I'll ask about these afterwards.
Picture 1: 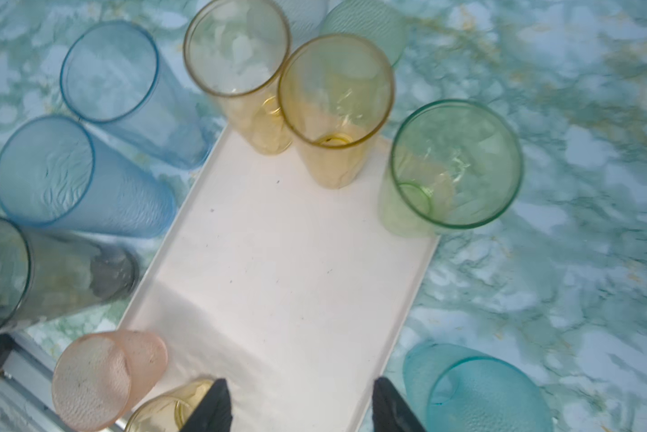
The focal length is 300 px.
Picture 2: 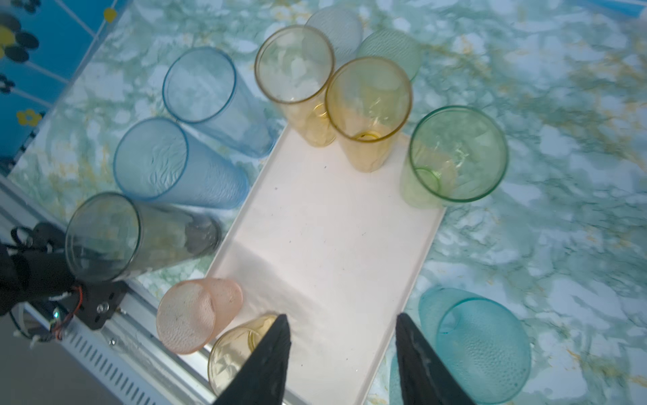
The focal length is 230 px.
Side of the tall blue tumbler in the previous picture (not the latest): left.
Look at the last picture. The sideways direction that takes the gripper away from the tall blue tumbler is right.
